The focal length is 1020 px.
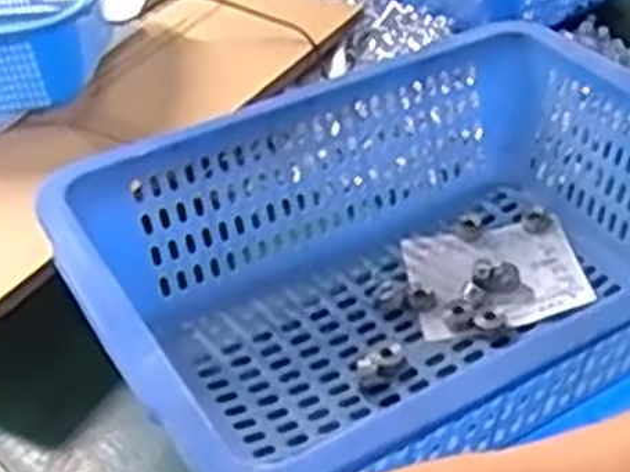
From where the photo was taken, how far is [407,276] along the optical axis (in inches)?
26.31

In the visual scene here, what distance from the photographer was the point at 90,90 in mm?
770

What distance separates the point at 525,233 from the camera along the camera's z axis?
68.1 centimetres

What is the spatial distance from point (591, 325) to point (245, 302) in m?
0.26

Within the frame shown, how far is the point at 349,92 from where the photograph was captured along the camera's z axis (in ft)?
2.13

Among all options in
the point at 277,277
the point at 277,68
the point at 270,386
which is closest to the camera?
the point at 270,386

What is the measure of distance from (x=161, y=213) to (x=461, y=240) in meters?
0.20

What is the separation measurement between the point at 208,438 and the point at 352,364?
19.8 centimetres

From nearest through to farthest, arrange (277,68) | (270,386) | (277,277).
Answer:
(270,386), (277,277), (277,68)

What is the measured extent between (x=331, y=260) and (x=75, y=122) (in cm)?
21.7

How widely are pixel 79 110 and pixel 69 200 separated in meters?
0.18

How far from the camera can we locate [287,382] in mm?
609

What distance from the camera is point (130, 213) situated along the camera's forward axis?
611mm

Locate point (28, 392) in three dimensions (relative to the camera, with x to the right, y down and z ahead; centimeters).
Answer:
(-17.3, 9.5, 64.6)

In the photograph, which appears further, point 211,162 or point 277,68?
point 277,68

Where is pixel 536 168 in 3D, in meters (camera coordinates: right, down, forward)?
(0.157, -0.048, 0.707)

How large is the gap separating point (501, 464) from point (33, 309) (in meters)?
0.42

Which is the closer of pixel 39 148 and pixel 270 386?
pixel 270 386

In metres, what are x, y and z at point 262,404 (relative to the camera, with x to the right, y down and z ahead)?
(-0.030, 0.097, 0.597)

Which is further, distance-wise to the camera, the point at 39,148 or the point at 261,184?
the point at 39,148

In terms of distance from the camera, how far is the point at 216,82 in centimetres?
80.8

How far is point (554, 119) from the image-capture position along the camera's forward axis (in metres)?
0.69

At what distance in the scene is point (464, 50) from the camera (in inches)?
26.45
